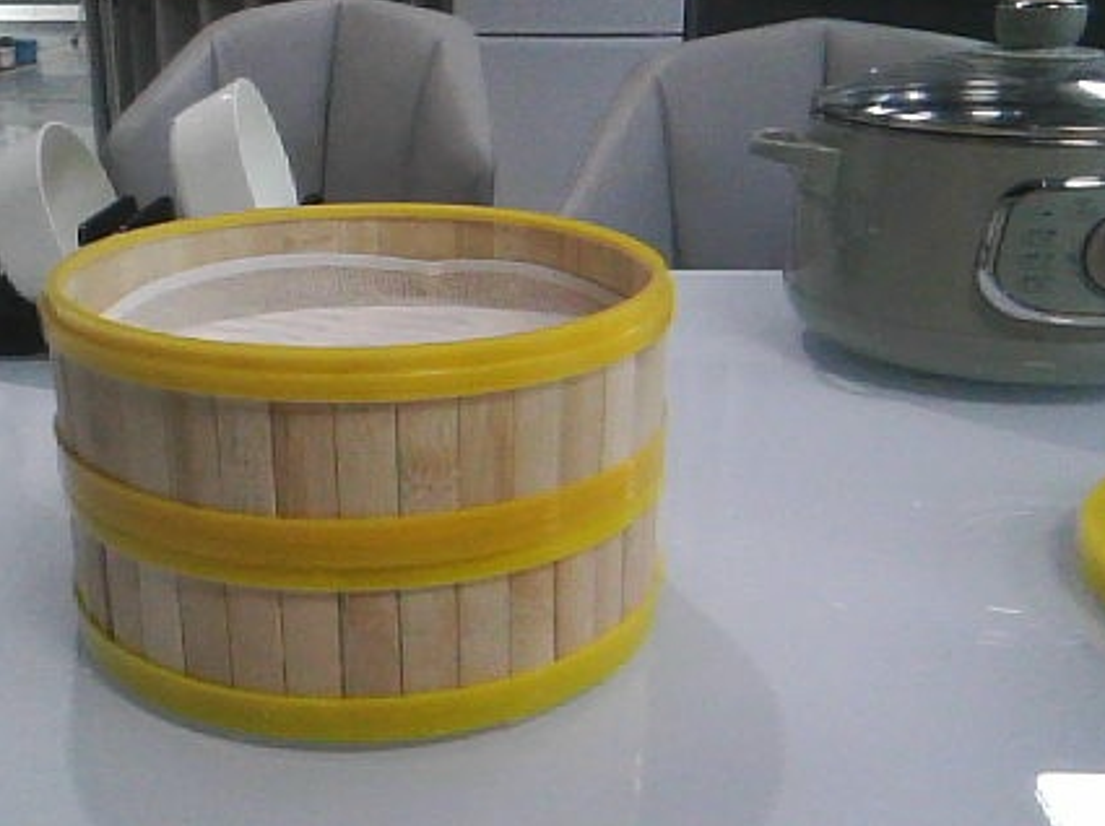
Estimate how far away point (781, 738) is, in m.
0.408
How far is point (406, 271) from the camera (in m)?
0.556
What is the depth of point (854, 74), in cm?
110.3
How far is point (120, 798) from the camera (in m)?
0.383
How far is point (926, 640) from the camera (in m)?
0.467
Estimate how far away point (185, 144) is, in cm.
73.5
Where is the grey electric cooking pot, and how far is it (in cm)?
(929, 258), 66.5 cm
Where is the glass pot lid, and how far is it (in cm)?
(1041, 74), 69.7 cm
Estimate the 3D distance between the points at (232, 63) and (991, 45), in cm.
108.0
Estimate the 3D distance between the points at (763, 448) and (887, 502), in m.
0.078
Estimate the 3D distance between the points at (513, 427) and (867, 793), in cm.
15.3
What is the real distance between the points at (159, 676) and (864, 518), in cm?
31.8
